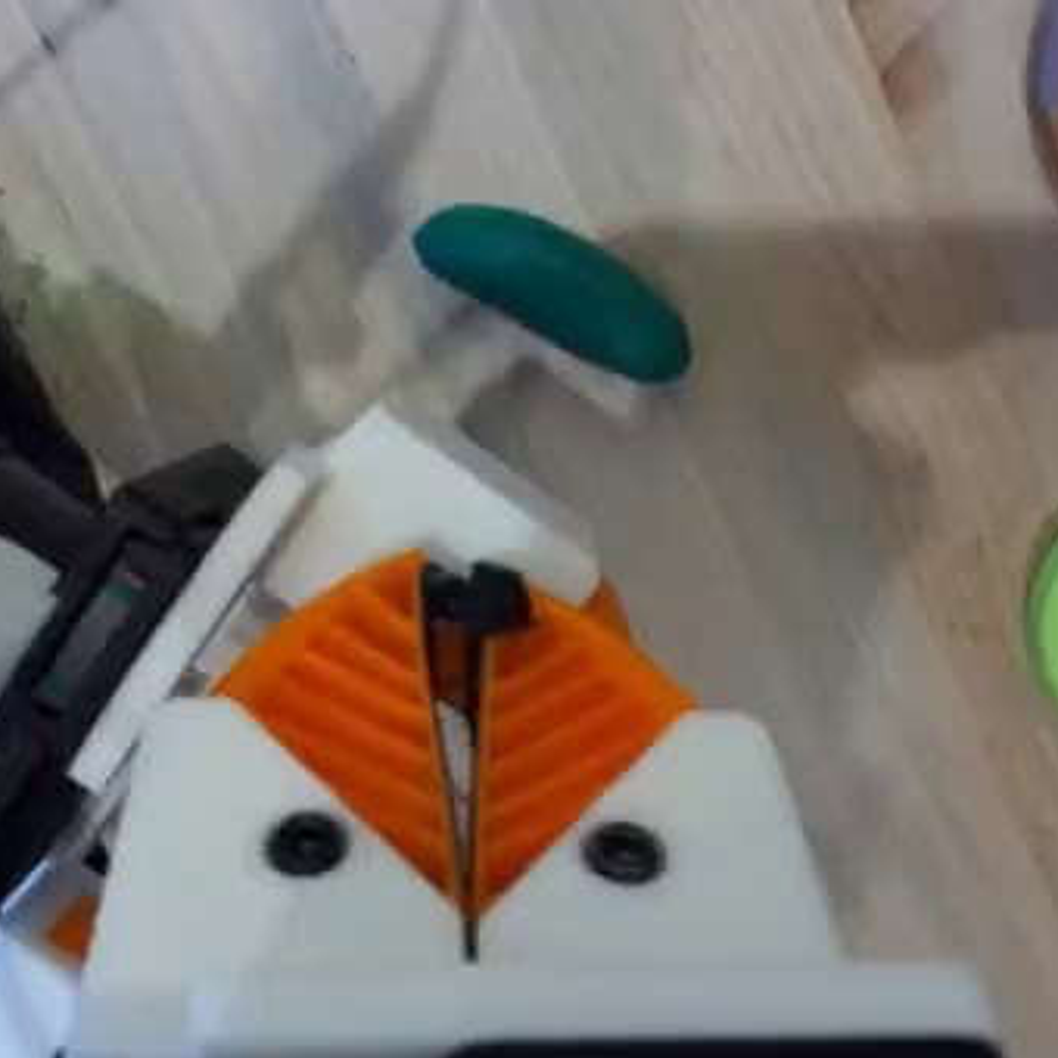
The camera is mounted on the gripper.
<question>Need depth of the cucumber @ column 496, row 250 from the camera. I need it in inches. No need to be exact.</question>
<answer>13 inches.</answer>
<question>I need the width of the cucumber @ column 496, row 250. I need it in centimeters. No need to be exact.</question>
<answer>3 centimeters.</answer>
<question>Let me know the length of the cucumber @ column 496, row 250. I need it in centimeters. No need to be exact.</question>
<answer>9 centimeters.</answer>
